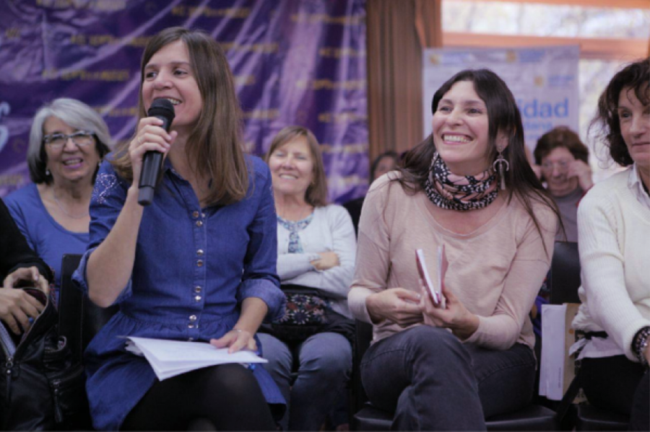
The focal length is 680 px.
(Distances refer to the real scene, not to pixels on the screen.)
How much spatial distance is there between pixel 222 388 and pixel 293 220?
187cm

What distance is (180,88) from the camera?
1.87 metres

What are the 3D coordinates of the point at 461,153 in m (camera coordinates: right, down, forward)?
(0.44, -0.20, 2.22)

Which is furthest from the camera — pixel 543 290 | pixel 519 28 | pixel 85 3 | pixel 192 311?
pixel 519 28

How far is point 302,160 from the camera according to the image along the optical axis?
3.51 metres

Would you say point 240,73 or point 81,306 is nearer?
point 81,306

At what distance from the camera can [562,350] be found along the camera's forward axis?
2.26 metres

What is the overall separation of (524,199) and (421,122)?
120 inches

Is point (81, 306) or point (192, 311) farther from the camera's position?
point (81, 306)

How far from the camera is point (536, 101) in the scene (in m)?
4.97

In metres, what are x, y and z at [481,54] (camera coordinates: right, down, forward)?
(1.14, -1.18, 4.98)

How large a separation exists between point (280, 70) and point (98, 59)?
3.97 ft

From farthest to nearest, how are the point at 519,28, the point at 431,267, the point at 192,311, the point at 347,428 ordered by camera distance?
the point at 519,28, the point at 347,428, the point at 431,267, the point at 192,311

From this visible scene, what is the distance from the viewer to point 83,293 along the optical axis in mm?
2227

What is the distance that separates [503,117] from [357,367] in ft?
3.38

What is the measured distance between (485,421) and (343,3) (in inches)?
143

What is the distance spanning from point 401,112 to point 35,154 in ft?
9.18

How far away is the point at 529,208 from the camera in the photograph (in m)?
2.26

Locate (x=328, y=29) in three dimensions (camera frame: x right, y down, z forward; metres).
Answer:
(0.02, -1.33, 4.89)

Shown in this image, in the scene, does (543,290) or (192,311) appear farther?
(543,290)

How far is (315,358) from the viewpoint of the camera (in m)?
2.78

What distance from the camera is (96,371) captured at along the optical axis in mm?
1815

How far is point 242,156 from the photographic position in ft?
6.59
